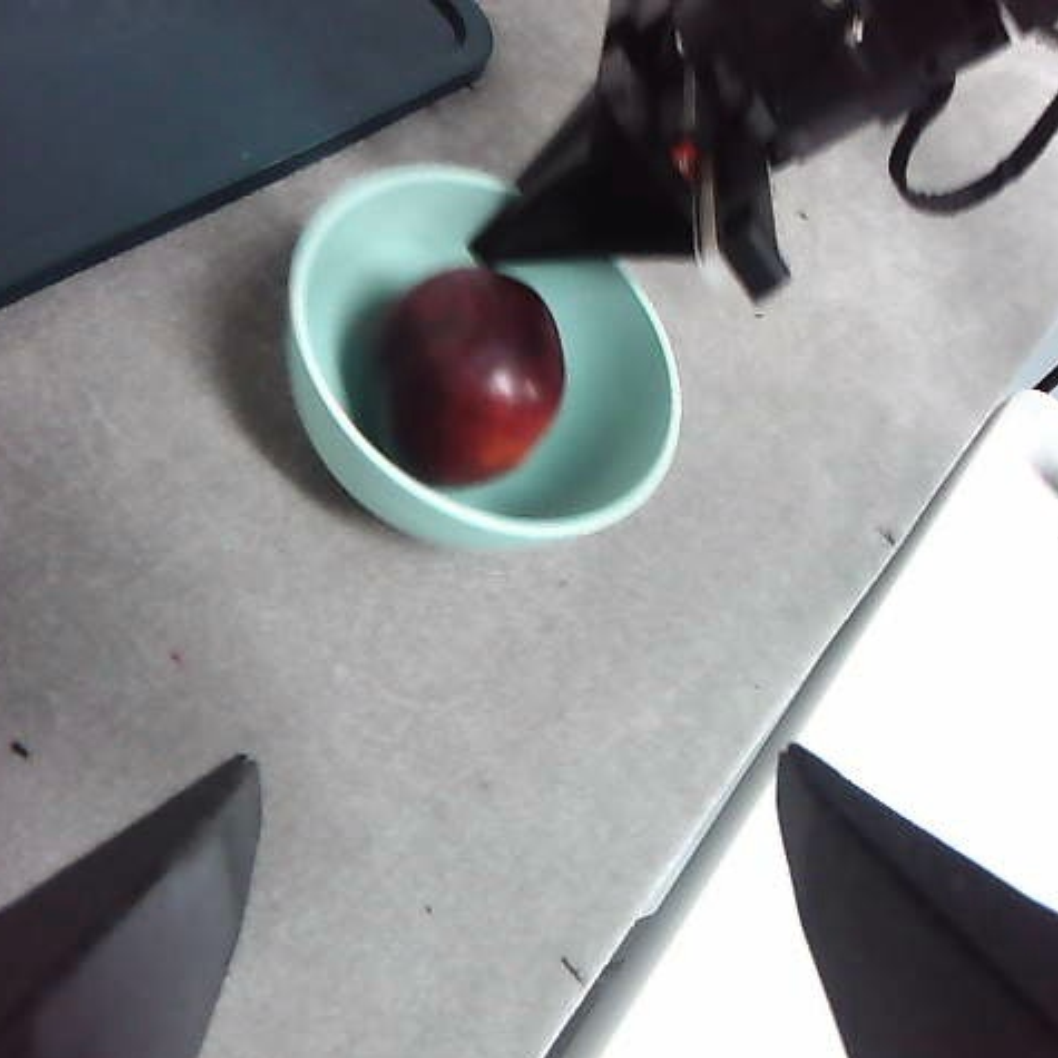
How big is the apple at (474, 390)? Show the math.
True size ≈ 6.1 cm
Edge pixels: (463, 268), (483, 479)
Apparent size = √((483 - 463)² + (479 - 268)²) = 212 px
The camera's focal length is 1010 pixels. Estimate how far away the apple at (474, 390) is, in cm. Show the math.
Depth = focal length · true size / apparent size = 1010 · 6.1 / 212 = 29.1 cm
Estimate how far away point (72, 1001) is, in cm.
8.1
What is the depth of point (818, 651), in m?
0.373
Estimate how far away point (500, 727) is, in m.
0.309
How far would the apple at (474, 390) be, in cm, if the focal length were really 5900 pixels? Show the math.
Depth = focal length · true size / apparent size = 5900 · 6.1 / 212 = 169.8 cm
